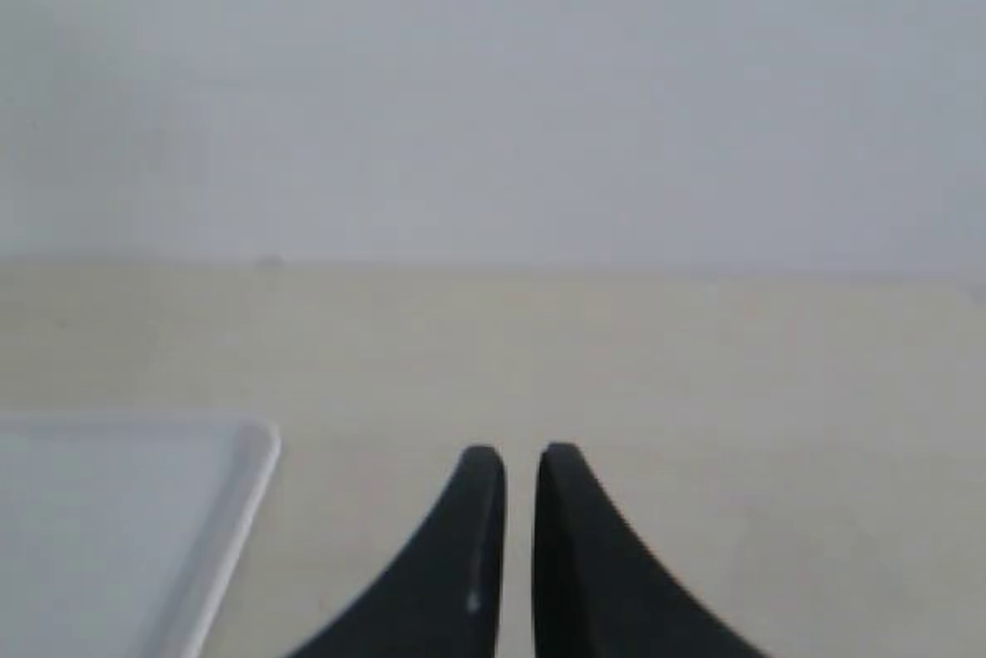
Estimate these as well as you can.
> How far left or right of the fingertips is the white tray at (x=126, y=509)? Measure in millimeters. No need to be exact.
left: 208
> In the tool frame, what's the up-or-down component of the offset to the white tray from the tool axis? Measure in millimeters. No need to be exact.
down: 191
> What's the along-axis gap between the gripper tips and the white tray? Measure in millimeters. No need to be exact.
267
